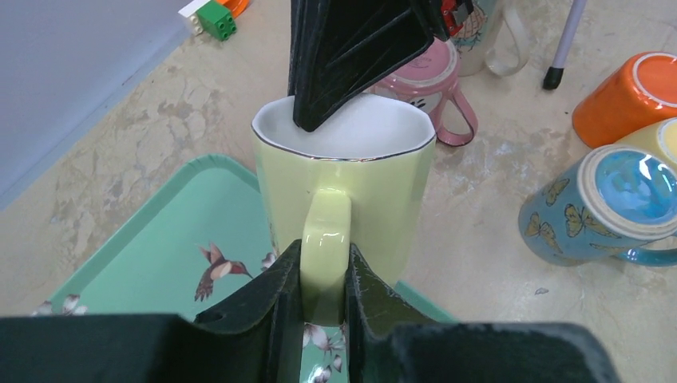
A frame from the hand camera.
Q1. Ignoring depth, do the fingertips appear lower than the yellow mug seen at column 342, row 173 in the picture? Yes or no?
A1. Yes.

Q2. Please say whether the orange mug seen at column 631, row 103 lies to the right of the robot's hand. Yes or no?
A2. Yes

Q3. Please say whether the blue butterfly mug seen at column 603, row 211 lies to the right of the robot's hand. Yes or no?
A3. Yes

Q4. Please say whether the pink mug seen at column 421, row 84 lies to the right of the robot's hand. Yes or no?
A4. Yes

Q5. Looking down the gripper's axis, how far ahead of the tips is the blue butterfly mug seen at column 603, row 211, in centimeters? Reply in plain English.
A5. In the pointing direction, the distance still to close between the jaws and the blue butterfly mug seen at column 603, row 211 is 8.4 centimeters.

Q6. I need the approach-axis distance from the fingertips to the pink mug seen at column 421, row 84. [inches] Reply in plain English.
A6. The pink mug seen at column 421, row 84 lies ahead of the gripper tips, along the gripper axis, by 7.9 inches.

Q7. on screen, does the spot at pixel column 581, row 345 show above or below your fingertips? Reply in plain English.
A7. The spot at pixel column 581, row 345 appears below the fingertips in the image.

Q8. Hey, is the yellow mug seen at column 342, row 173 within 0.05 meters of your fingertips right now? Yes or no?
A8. Yes

